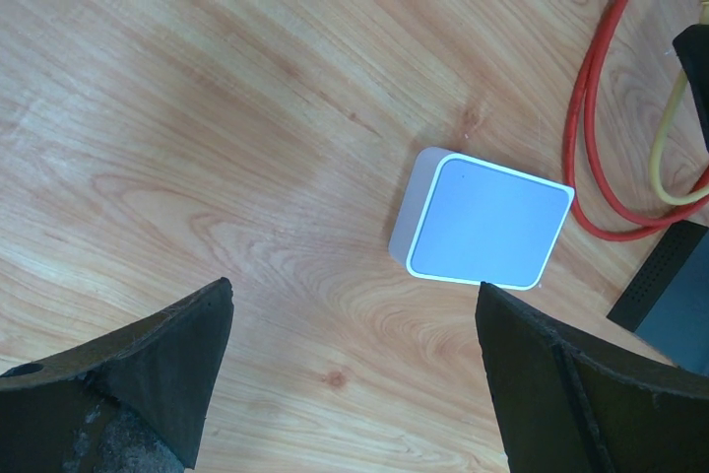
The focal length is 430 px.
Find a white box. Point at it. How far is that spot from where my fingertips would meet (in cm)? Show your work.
Where the fingertips would meet: at (352, 290), depth ≈ 14.9 cm
White box: at (483, 223), depth ≈ 23.8 cm
Ahead = object depth − fingertip depth = 23.8 − 14.9 = 8.9 cm
Right of the fingertips ≈ 7.2 cm
Down from the fingertips ≈ -2.7 cm
Distance = √(ahead² + right² + down²) = √(8.9² + 7.2² + (-2.7)²) = 11.8 cm
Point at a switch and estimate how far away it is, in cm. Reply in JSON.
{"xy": [690, 296], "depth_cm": 34.5}
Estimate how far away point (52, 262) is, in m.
0.18
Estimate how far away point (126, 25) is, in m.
0.16
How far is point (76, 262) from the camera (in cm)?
18.7
